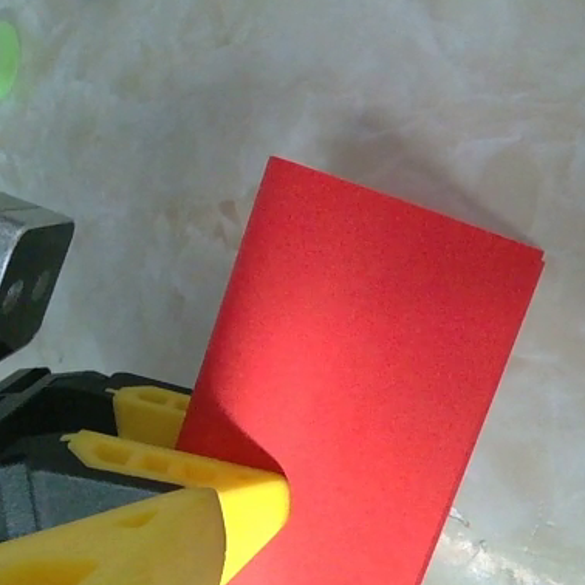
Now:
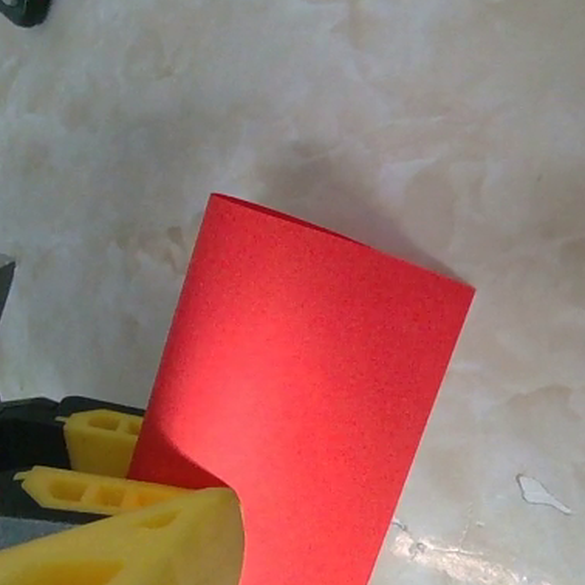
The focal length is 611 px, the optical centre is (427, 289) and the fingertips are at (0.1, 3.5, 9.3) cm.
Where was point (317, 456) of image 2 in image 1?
[370, 436]
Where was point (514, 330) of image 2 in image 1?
out of view
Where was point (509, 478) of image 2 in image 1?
out of view
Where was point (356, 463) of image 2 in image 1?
[410, 445]
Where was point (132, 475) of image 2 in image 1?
[178, 446]
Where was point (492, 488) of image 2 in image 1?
[567, 487]
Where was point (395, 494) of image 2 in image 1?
[453, 483]
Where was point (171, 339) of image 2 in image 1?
[222, 311]
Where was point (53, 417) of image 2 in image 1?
[103, 388]
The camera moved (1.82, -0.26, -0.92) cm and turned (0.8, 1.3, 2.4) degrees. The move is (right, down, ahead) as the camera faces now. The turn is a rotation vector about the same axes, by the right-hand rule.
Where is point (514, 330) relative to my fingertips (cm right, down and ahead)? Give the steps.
Match in image 1: out of view, so can't triangulate
Depth by eye ≈ 17.3 cm
Right of the camera = (x − centre x) × depth ÷ focal length = (514 − 427) × 17.3 ÷ 611 = 2.5 cm
Down from the camera = (y − centre y) × depth ÷ focal length = (330 − 289) × 17.3 ÷ 611 = 1.2 cm
From the fingertips = (right, down, depth) − fingertips = (2.5, 1.2, 17.3) − (0.1, 3.5, 9.3) = (2.4, -2.3, 8.0) cm
Between the fingers? no
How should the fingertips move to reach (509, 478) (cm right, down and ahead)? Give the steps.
Match in image 1: out of view, so can't triangulate
Depth by eye ≈ 17.3 cm
Right of the camera = (x − centre x) × depth ÷ focal length = (509 − 427) × 17.3 ÷ 611 = 2.3 cm
Down from the camera = (y − centre y) × depth ÷ focal length = (478 − 289) × 17.3 ÷ 611 = 5.4 cm
From the fingertips = (right, down, depth) − fingertips = (2.3, 5.4, 17.3) − (0.1, 3.5, 9.3) = (2.2, 1.9, 8.0) cm
Between the fingers? no
